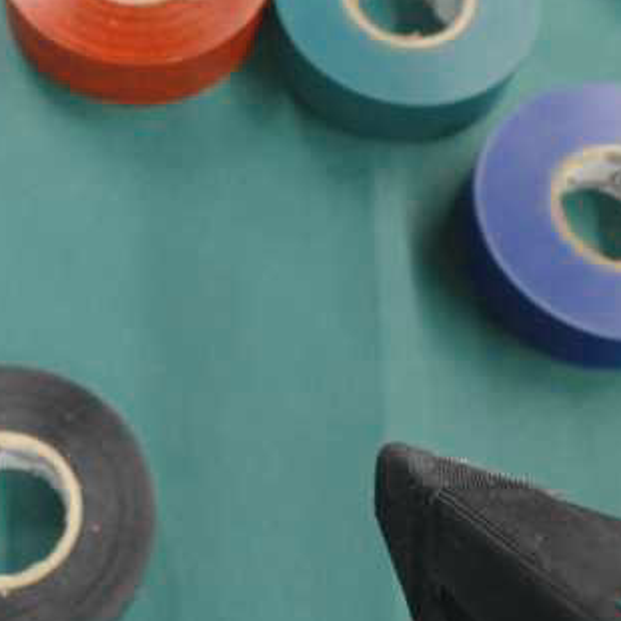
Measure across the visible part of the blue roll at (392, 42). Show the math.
True size ≈ 6.6 cm
Opposite edges: (285, 42), (533, 42)
Size in pixels = 533 - 285 = 248 px
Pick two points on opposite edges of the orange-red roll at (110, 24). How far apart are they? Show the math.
True size ≈ 6.4 cm
Opposite edges: (13, 24), (257, 24)
Size in pixels = 257 - 13 = 244 px
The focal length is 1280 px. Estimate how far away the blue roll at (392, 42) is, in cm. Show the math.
Distance from the camera = focal length × true size / size in pixels = 1280 × 6.6 / 248 = 34.1 cm
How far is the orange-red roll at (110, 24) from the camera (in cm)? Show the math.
Distance from the camera = focal length × true size / size in pixels = 1280 × 6.4 / 244 = 33.6 cm
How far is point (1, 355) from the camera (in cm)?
30.8
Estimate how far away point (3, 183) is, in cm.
32.5
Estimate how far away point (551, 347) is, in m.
0.312
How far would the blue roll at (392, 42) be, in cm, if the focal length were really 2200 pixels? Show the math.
Distance from the camera = focal length × true size / size in pixels = 2200 × 6.6 / 248 = 58.5 cm
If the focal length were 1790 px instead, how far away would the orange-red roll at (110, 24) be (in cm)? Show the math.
Distance from the camera = focal length × true size / size in pixels = 1790 × 6.4 / 244 = 47.0 cm
